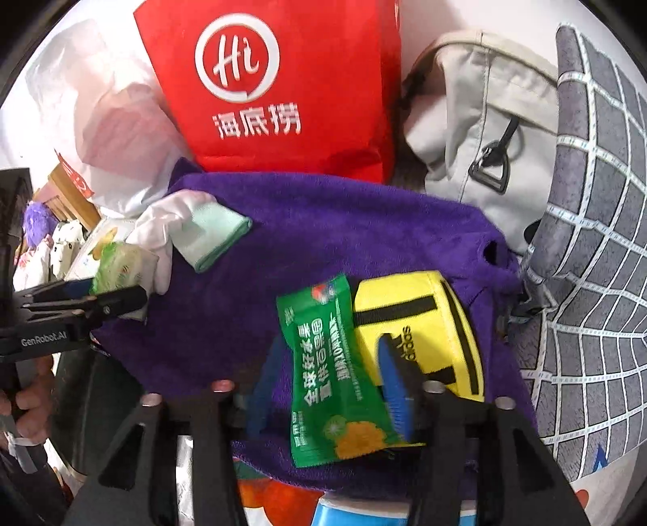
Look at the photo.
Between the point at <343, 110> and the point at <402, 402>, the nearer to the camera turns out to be the point at <402, 402>.
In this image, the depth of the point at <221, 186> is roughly 24 cm.
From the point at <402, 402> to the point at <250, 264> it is 17 cm.
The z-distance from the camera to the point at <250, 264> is 20 cm.
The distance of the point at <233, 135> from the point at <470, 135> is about 21 cm.
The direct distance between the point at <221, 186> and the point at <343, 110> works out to 15 cm.
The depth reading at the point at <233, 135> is 20 cm.
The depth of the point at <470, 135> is 15 cm.
